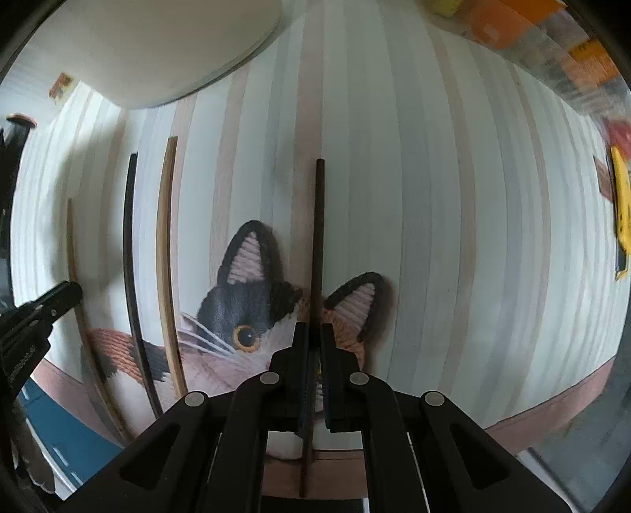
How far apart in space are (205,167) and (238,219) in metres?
0.039

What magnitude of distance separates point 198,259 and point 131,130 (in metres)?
0.117

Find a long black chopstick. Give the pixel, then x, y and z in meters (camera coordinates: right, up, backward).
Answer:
(318, 237), at (0.002, 0.015, -0.123)

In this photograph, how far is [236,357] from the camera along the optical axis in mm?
130

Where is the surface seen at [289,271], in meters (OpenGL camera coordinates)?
(-0.013, -0.002, -0.125)

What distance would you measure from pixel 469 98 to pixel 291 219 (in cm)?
15.1

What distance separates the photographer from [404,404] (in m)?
0.065

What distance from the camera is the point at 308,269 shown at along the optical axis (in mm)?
124

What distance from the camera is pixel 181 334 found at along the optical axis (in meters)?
0.129

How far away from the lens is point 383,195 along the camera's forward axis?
0.120 meters

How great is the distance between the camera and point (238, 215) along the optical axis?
122 mm

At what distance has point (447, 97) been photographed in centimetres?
11.2

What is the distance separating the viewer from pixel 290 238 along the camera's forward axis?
0.123m

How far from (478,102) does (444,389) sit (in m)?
0.200

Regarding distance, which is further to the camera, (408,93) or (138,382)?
(138,382)

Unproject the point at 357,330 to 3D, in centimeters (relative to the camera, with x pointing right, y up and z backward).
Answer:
(2.3, -3.4, -12.7)
